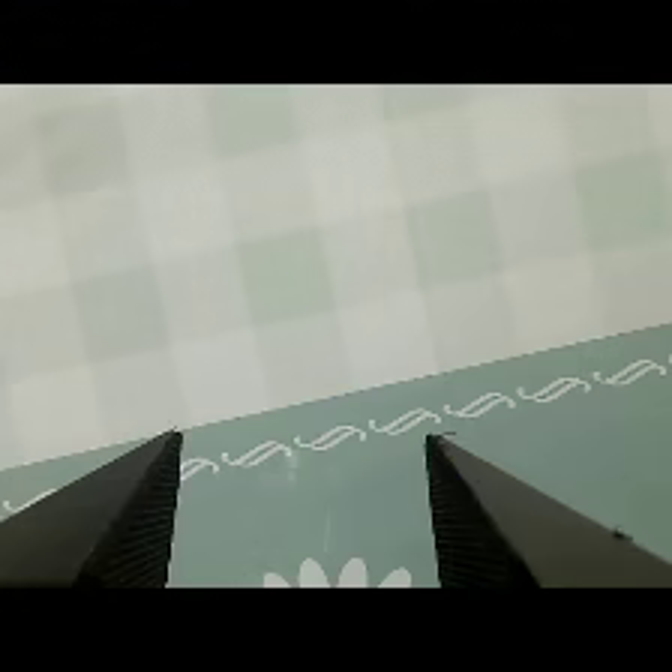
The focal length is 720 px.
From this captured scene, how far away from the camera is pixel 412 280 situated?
1.058 ft

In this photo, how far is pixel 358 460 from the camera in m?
0.325

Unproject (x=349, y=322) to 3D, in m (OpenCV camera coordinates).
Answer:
(0.016, -0.011, 0.323)

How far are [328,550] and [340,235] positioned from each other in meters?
0.142

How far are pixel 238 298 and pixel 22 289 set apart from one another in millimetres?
98

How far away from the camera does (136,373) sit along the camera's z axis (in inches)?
12.82

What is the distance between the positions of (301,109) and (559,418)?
0.180 m

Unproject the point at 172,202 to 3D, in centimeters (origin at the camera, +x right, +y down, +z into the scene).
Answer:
(-6.3, -6.5, 32.3)

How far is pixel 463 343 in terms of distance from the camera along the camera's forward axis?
0.323 metres

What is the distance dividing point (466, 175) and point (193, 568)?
216 mm

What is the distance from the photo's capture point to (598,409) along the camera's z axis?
32.3 centimetres

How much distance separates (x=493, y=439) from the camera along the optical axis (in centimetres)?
32.4

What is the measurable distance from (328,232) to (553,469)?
14.7 centimetres

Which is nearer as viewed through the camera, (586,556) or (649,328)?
(586,556)

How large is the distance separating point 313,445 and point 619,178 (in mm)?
181

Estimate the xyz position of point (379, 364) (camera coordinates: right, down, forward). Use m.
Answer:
(0.030, 0.008, 0.324)

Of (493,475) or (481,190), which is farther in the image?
(481,190)

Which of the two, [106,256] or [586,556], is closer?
[586,556]

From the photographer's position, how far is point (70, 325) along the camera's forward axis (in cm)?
32.5

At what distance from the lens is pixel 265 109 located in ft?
1.054

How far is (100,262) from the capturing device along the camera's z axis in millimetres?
324
